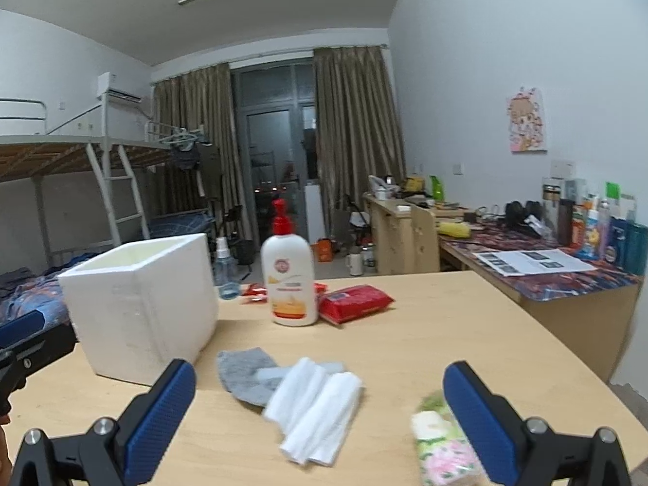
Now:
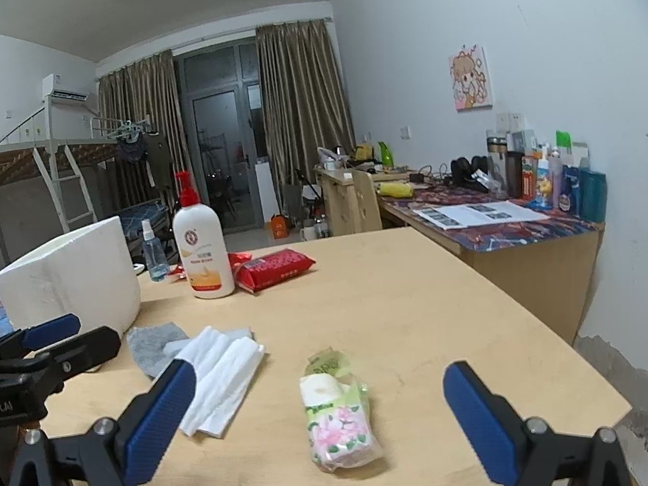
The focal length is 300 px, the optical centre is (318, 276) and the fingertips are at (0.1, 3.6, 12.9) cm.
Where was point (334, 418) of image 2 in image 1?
[447, 449]
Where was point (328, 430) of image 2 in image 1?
[442, 459]
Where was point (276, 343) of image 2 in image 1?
[369, 378]
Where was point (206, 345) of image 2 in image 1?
[306, 376]
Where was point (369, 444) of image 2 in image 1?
[478, 470]
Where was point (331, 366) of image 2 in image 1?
[437, 404]
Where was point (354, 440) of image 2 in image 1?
[465, 467]
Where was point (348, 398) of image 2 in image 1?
[455, 432]
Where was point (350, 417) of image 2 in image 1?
[460, 448]
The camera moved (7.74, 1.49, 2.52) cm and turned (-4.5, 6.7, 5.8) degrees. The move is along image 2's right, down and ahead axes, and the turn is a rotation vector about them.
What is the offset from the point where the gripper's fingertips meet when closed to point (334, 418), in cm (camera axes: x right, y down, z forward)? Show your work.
In image 1: (447, 449)
Lens distortion: too large to triangulate
Depth by eye ~ 17.8 cm
Right of the camera ~ 1.0 cm
Down from the camera ~ 9.2 cm
From the fingertips = (right, down, depth) - fingertips = (1.0, 9.2, 17.8) - (0.1, 3.6, 12.9) = (0.9, 5.6, 4.9) cm
Between the fingers? no
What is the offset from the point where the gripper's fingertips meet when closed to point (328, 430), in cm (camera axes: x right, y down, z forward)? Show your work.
In image 1: (442, 459)
Lens distortion: too large to triangulate
Depth by eye ~ 17.3 cm
Right of the camera ~ 0.6 cm
Down from the camera ~ 9.8 cm
From the fingertips = (right, down, depth) - fingertips = (0.6, 9.8, 17.3) - (0.1, 3.6, 12.9) = (0.5, 6.2, 4.4) cm
Between the fingers? no
